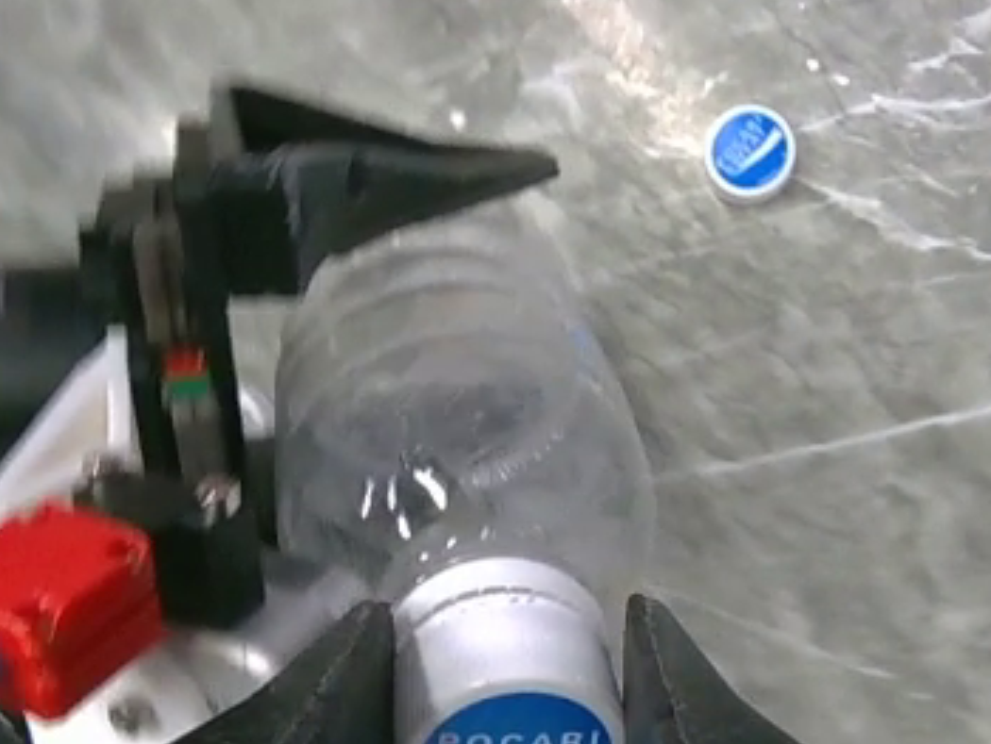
> which direction should the gripper slide sideways so it gets closer to the blue-and-white bottle cap at pixel (754, 140)? Return JSON.
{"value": "right"}
> Camera-relative depth: does the white cap at pixel (502, 691) move closer or farther to get to the blue-and-white bottle cap at pixel (754, 140)? Return JSON.
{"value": "farther"}
> To get the blue-and-white bottle cap at pixel (754, 140) to the white cap at pixel (502, 691), which way does it have to go in the frame: down or up? Return JSON.
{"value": "down"}
> With respect to the white cap at pixel (502, 691), is the blue-and-white bottle cap at pixel (754, 140) on the right or the left as seen in the photo? Return JSON.
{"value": "right"}
